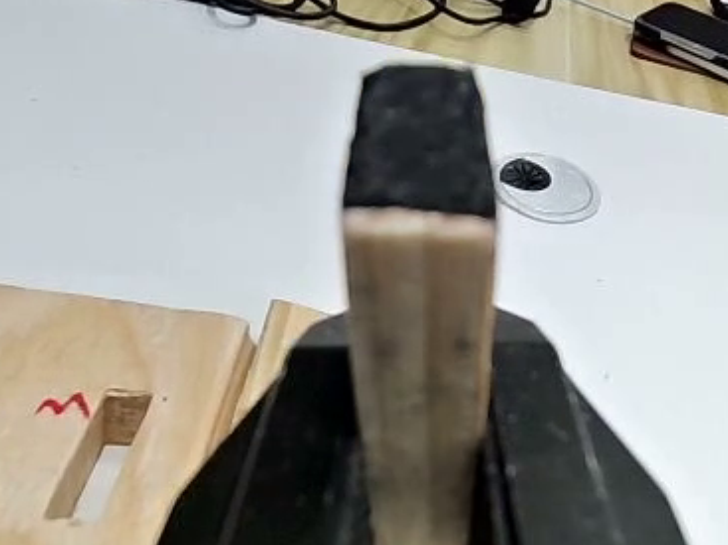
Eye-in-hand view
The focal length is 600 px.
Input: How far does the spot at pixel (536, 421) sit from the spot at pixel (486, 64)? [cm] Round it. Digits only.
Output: 40
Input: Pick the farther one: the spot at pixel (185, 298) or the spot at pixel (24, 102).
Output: spot at pixel (24, 102)
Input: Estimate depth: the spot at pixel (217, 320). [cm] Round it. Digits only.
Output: 19
